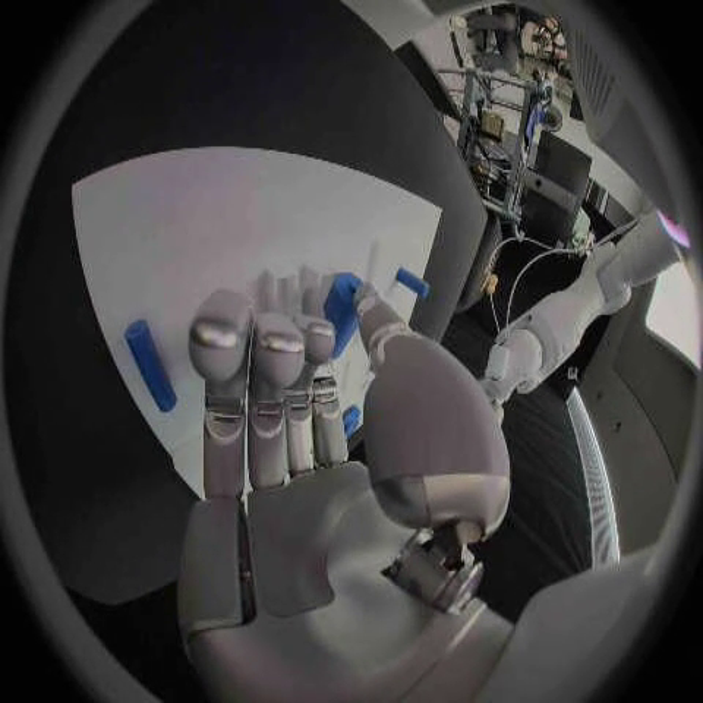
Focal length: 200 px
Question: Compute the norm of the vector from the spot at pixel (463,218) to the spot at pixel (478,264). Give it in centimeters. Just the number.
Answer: 97.9

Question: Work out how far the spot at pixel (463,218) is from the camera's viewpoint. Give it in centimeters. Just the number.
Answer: 35.9

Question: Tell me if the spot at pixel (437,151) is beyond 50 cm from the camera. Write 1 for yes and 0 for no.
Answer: 0

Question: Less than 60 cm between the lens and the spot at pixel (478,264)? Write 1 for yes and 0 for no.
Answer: 0

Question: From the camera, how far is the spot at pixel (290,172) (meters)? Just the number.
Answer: 0.111

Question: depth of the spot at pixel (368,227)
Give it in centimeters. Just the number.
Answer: 18.4

